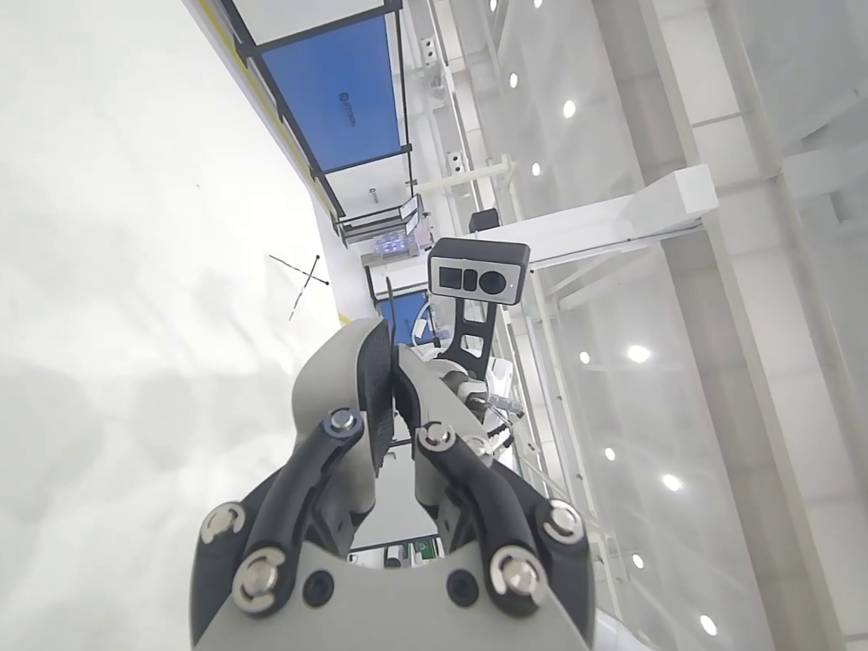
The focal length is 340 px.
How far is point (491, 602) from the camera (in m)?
0.060
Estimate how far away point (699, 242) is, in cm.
339.7
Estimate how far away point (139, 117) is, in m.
0.242
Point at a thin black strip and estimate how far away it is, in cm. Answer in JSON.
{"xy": [391, 4], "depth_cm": 190.9}
